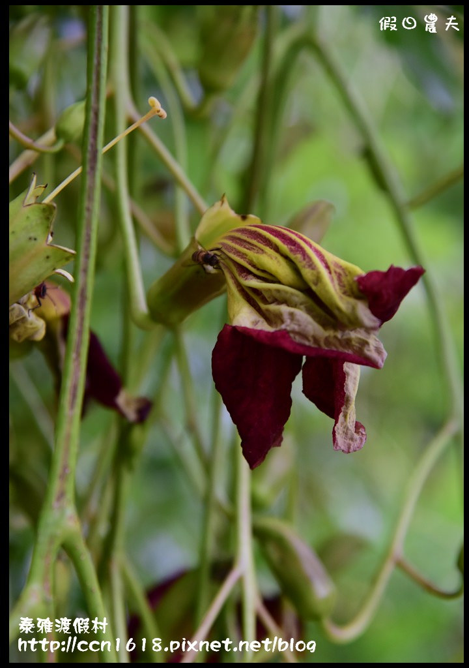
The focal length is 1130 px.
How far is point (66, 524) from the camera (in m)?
0.396
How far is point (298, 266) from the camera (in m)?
0.397
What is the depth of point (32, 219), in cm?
40.8
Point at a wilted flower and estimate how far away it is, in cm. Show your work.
Pixel: (297, 328)
Endpoints: (255, 466), (303, 235)
Size in pixels = √((303 - 255)² + (466 - 235)²) = 236 px
Actual size ≈ 8.2 cm
Distance = focal length × actual size / size in pixels = 1130 × 8.2 / 236 = 39.3 cm
